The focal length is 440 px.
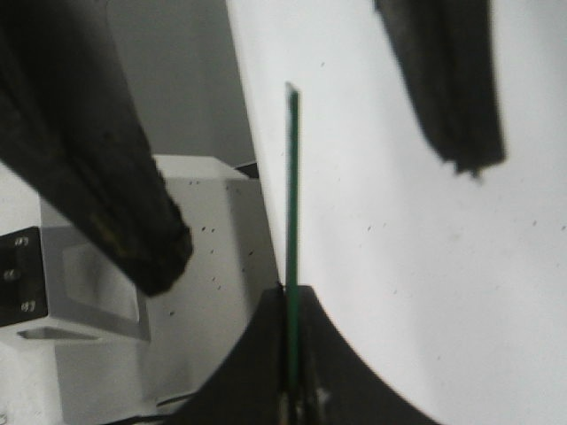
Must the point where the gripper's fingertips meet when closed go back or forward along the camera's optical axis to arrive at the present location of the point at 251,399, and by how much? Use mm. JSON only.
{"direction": "back", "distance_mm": 50}

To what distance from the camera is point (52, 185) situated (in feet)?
0.228

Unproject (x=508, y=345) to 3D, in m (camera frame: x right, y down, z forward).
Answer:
(0.124, 0.078, 0.241)

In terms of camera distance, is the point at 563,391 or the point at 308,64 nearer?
the point at 563,391

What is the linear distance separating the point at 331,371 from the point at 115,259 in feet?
0.153

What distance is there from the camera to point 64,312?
35.4cm

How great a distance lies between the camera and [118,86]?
0.281ft

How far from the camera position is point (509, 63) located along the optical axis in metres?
0.263

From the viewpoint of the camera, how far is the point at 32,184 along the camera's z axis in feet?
0.237

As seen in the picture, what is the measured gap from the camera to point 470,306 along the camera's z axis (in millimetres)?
249

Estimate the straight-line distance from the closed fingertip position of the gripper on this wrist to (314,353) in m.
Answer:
0.037

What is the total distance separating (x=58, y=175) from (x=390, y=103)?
0.798ft

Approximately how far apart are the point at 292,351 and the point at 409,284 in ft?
0.609

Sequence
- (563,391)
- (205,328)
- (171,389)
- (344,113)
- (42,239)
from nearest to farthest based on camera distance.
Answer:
(563,391) < (344,113) < (42,239) < (171,389) < (205,328)

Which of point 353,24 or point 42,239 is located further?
point 42,239

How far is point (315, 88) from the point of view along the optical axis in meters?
0.295

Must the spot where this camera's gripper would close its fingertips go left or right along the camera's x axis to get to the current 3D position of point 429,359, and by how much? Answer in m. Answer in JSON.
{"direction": "right", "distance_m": 0.082}

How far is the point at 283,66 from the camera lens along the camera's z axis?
0.304 m

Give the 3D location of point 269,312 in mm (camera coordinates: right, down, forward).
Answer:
(-2, 24, 97)

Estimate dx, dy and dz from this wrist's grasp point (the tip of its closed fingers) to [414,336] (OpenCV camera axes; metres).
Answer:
(0.074, 0.046, 0.138)

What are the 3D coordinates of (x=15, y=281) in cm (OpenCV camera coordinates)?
(-20.5, 6.1, 34.0)

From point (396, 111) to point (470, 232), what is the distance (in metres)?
0.087

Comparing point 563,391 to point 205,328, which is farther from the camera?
point 205,328

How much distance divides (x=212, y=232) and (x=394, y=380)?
0.510 meters

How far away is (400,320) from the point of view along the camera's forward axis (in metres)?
0.257

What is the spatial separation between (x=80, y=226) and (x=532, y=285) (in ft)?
0.800

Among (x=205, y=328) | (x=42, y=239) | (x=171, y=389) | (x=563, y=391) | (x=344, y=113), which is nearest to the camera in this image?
(x=563, y=391)
